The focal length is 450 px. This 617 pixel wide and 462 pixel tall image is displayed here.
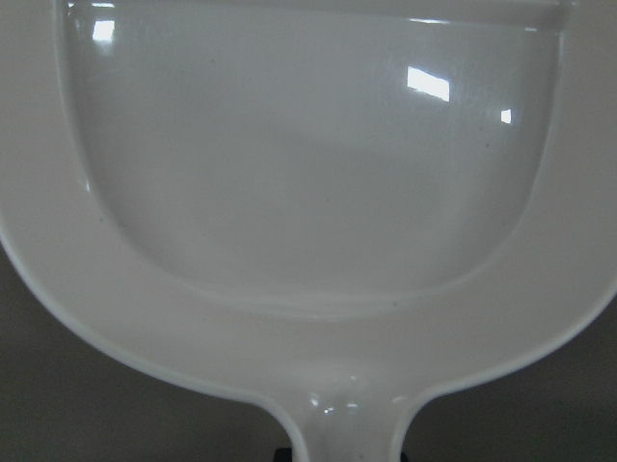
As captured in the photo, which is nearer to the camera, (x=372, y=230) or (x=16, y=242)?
(x=16, y=242)

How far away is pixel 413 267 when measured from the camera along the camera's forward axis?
0.187 meters

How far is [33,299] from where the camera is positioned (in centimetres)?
18.7

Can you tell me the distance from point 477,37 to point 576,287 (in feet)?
0.359

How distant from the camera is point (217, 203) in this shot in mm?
184

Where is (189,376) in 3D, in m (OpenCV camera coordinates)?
(-0.035, 0.042, 0.133)

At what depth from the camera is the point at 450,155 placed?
19.0 centimetres

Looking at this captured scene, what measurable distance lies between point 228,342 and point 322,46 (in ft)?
0.402

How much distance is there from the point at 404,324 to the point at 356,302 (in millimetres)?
22

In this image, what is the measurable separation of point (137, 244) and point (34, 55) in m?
0.081

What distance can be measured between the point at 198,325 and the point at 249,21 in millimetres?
122

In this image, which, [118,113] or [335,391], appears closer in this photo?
[335,391]

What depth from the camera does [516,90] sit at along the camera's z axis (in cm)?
19.1

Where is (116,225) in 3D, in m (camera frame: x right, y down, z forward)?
(-0.076, -0.003, 0.177)

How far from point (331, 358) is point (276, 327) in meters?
0.027

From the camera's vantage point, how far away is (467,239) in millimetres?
189

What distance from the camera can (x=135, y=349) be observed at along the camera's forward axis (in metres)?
0.135

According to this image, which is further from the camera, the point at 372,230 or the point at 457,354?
the point at 372,230

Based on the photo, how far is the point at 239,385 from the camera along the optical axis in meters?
0.136

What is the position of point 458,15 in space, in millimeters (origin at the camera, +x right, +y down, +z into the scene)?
(62, -91, 187)

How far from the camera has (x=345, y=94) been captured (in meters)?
0.185
